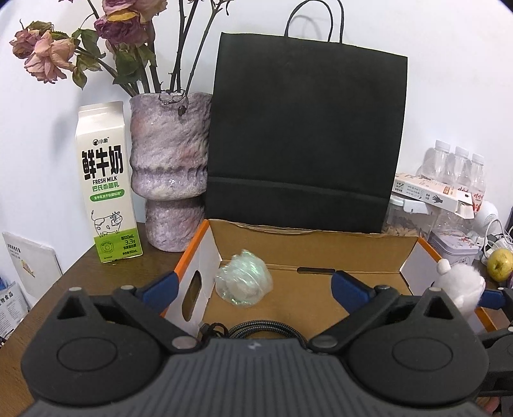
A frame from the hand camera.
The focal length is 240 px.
Considering true physical size, which is larger: the shiny plastic wad at (244, 281) or the black paper bag at (305, 135)?
the black paper bag
Tell me whether the milk carton at (106, 183) needs to go down or up in the image to reach the shiny plastic wad at (244, 281).
down
With respect to the image's vertical axis, is the black paper bag at (305, 135) displaced down or up from the open cardboard box at (321, 244)?
up
hey, in this photo is the shiny plastic wad at (244, 281) on the left or right side of the milk carton at (106, 183)?
right
To put the milk carton at (106, 183) where the black paper bag at (305, 135) is, should it go right or left in the photo?
right
To reach the open cardboard box at (321, 244), does the milk carton at (106, 183) need to go left or right, judging by the image?
right
